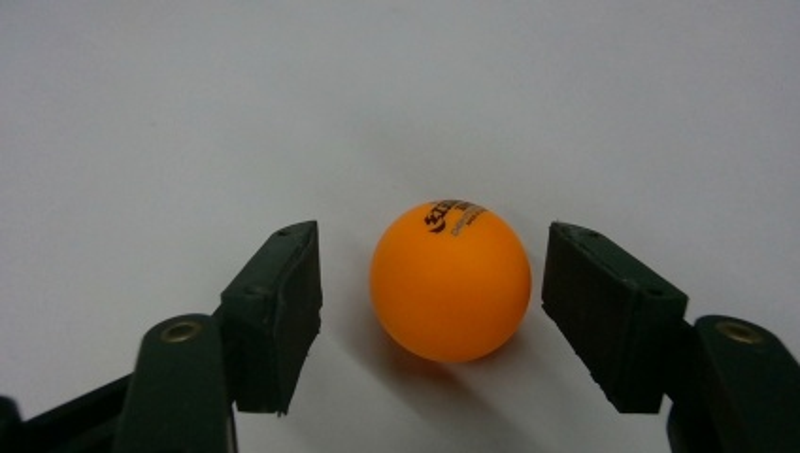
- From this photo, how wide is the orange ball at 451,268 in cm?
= 3.8
